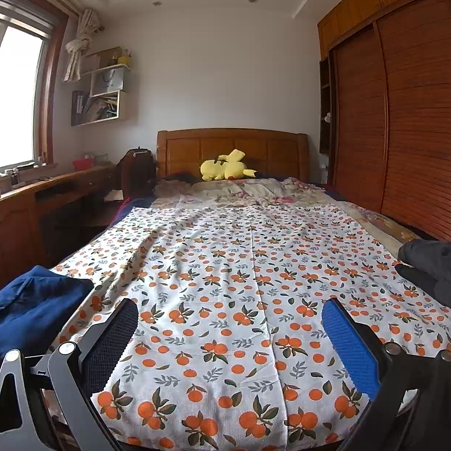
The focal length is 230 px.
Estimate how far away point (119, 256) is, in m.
0.715
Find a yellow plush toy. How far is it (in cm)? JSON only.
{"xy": [228, 166], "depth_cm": 189.2}
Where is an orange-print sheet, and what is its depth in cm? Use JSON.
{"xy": [230, 364], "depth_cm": 33.9}
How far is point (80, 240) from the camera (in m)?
1.252
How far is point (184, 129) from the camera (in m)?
2.010
